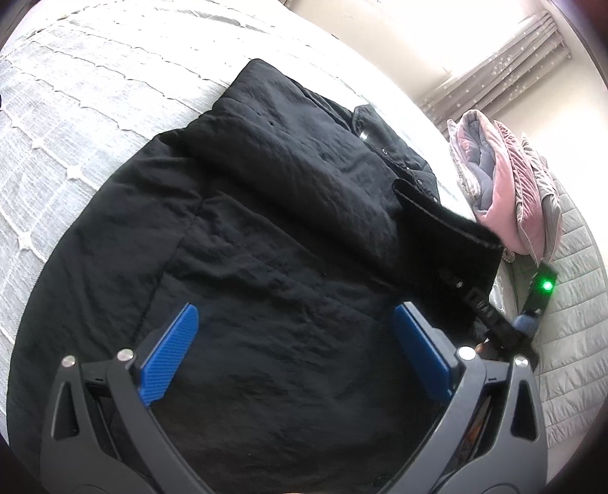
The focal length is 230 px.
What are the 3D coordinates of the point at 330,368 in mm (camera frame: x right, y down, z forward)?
(27, 95, 157)

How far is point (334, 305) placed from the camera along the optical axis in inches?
7.14

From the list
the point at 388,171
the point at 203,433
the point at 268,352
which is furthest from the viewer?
the point at 388,171

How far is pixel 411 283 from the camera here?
0.24m

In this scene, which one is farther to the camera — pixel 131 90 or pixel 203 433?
pixel 131 90

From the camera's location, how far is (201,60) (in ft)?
0.83

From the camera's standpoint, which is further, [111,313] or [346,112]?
[346,112]

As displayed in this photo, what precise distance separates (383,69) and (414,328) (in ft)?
7.84

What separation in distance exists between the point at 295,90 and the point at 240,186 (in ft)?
0.59

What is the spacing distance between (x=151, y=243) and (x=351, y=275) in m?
0.16

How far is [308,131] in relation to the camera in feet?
0.73

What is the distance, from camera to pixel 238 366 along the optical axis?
0.12m

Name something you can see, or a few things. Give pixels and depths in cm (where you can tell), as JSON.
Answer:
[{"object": "white bedspread", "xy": [76, 95]}, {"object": "black jacket", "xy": [265, 236], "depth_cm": 16.6}]

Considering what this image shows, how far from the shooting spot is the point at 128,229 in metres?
0.11

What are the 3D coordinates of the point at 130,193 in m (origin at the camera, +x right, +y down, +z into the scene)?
(-0.104, -0.031, 0.120)

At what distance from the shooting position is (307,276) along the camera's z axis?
0.581 ft

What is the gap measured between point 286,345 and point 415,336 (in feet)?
0.29

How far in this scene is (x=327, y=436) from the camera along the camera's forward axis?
0.13m
